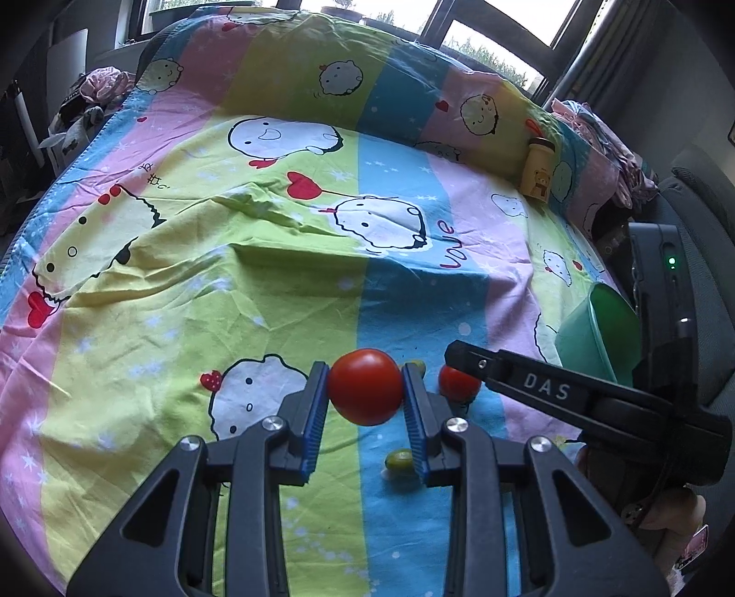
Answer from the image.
I need the actual distance from the surface at column 157, row 352 to the surface at column 214, row 387, not the on-screen one. Reply in plain English. -> Looks like 50mm.
How far away from the viewer does the surface at column 214, row 387 sit? Reply in plain English. -> It's roughly 128mm from the lens.
distance camera the surface at column 181, row 195
Reply in plain English. -> Maybe 222mm.
From where the camera is, is the surface at column 157, row 352 the more distant one compared to the surface at column 322, row 342? (yes/no) -> No
I'd like the distance from the camera to the surface at column 512, row 383. Reply in plain English. -> About 100mm.
How long would a straight line from the surface at column 512, row 383 to the surface at column 285, row 220 be? Reply in plain English. -> My estimate is 209mm.
Find the depth of the surface at column 387, row 329. Reply in plain English. -> About 211mm.
The surface at column 285, row 220 — depth? Reply in plain English. -> Somewhere near 228mm.
